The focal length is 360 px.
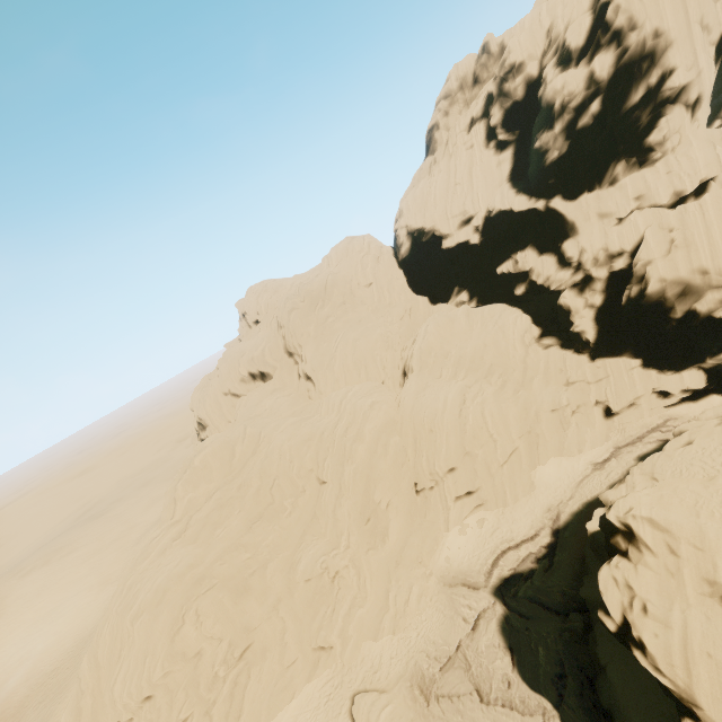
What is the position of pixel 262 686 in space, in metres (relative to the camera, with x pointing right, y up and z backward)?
(-6.91, -22.78, -25.27)

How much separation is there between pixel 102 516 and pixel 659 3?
3870 inches

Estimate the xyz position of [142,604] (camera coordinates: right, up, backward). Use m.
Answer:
(-15.27, -17.00, -25.25)

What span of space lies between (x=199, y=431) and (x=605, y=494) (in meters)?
51.7

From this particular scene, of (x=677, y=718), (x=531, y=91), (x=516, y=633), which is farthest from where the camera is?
(x=531, y=91)

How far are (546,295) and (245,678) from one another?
4544cm

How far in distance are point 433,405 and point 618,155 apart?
27158mm

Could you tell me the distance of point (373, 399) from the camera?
115 ft

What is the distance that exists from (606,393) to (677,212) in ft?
51.7

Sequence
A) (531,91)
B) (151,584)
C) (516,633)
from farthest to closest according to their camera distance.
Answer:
(531,91) → (151,584) → (516,633)

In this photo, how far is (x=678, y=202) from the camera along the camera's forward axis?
2906 centimetres

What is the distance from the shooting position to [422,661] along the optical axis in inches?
941

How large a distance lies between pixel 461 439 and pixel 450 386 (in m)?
5.60

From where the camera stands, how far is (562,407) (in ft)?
113

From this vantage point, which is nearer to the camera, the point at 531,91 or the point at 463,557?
the point at 463,557

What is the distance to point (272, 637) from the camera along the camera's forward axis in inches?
1037

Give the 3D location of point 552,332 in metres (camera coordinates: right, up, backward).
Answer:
(20.24, 3.05, -38.22)

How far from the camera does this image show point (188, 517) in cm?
3078

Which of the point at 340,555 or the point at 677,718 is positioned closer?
the point at 677,718

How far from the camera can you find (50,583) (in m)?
48.1

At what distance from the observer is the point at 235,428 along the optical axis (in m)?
41.0

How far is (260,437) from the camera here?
3591 centimetres

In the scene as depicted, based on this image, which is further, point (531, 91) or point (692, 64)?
point (531, 91)
